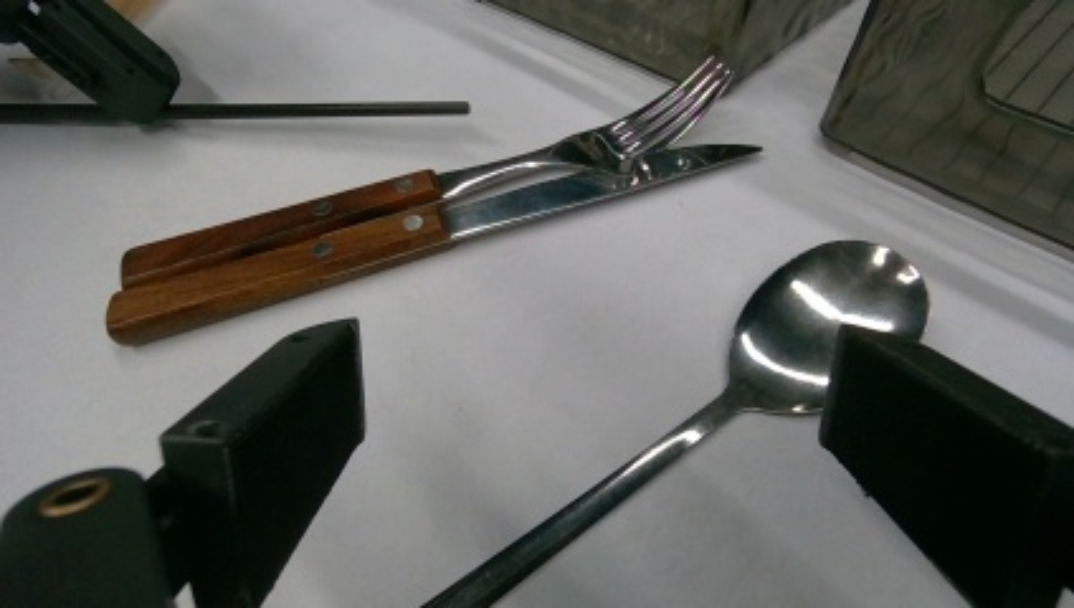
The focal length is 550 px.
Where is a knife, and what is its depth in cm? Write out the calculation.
Position in the image: (168, 305)
Edges: (108, 323), (687, 147)
Size in pixels = √((687 − 108)² + (323 − 147)²) = 605 px
Physical size ≈ 18.0 cm
Distance = focal length × physical size / size in pixels = 550 × 18.0 / 605 = 16.4 cm
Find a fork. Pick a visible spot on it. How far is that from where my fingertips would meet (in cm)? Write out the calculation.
Where the fingertips would meet: at (579, 346), depth ≈ 11.2 cm
Fork: at (601, 148), depth ≈ 18.6 cm
Forward = object depth − fingertip depth = 18.6 − 11.2 = 7.4 cm
Right of the fingertips ≈ 1.3 cm
Down from the fingertips ≈ -6.2 cm
Distance = √(forward² + right² + down²) = √(7.4² + 1.3² + (-6.2)²) = 9.7 cm
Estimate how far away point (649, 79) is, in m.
0.215
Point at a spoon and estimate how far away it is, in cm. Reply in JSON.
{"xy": [852, 285], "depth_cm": 12.9}
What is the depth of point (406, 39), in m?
0.250
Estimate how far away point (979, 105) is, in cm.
14.7
